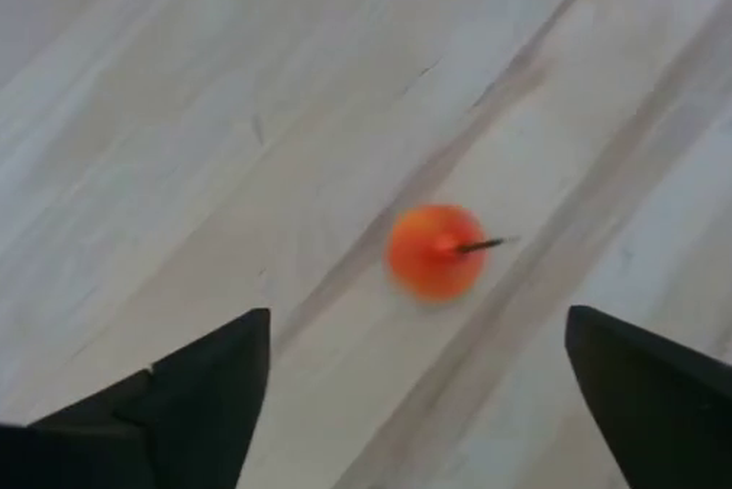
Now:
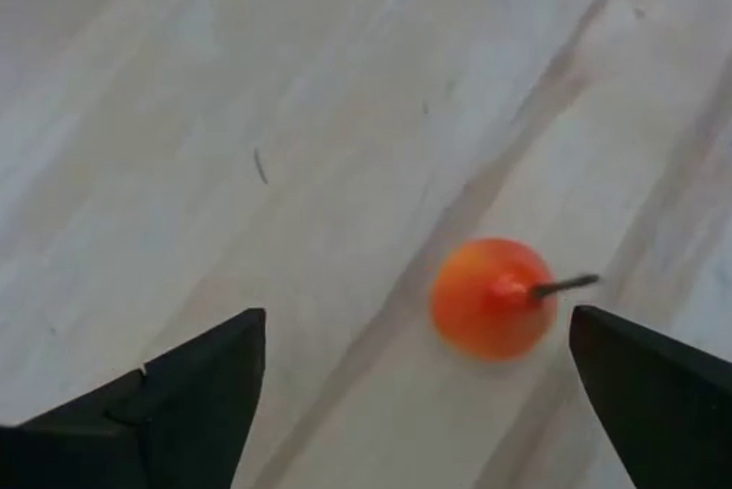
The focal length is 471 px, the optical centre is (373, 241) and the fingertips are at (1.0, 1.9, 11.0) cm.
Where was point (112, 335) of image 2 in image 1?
[131, 255]
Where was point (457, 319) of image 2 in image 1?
[405, 267]
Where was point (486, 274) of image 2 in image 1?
[430, 234]
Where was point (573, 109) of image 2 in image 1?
[528, 100]
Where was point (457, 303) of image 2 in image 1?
[405, 255]
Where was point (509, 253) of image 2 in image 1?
[451, 218]
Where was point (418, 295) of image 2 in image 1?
[381, 243]
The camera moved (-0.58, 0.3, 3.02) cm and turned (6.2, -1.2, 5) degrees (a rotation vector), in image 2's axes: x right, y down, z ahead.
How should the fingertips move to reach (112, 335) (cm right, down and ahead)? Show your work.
In image 1: (131, 255)
Lens distortion: small
Corrected for the turn = (131, 255) rotated by (-6.2, 1.2, -5) degrees = (145, 327)
Shift in x = 145 - 112 = 33 px
Pixels from centre = 145 - 373 = -228 px
Depth = (focal length · move right - pixels from centre · move ahead) / shift = (471 · (-0.58) - (-228) · 3.02) / 33 = (-273.18 - (-688.56)) / 33 = 415.38 / 33 = 12.6 cm
Right of the camera = (x - centre x) · depth / focal length = (112 - 373) · 12.6 / 471 = -7.0 cm
Down from the camera = (y - centre y) · depth / focal length = (335 - 241) · 12.6 / 471 = 2.5 cm
Offset = (right, down, depth) - fingertips = (-7.0, 2.5, 12.6) - (1.0, 1.9, 11.0) = (-8.0, 0.6, 1.6) cm
Between the fingers? no
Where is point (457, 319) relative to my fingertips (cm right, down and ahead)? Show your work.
In image 1: (405, 267)
Lens distortion: small
Corrected for the turn = (405, 267) rotated by (-6.2, 1.2, -5) degrees = (420, 315)
Shift in x = 420 - 457 = -37 px
Pixels from centre = 420 - 373 = 47 px
Depth = (focal length · move right - pixels from centre · move ahead) / shift = (471 · (-0.58) - 47 · 3.02) / (-37) = (-273.18 - 141.94) / (-37) = -415.12 / (-37) = 11.2 cm
Right of the camera = (x - centre x) · depth / focal length = (457 - 373) · 11.2 / 471 = 2.0 cm
Down from the camera = (y - centre y) · depth / focal length = (319 - 241) · 11.2 / 471 = 1.9 cm
Offset = (right, down, depth) - fingertips = (2.0, 1.9, 11.2) - (1.0, 1.9, 11.0) = (1.0, 0.0, 0.2) cm
Between the fingers? yes
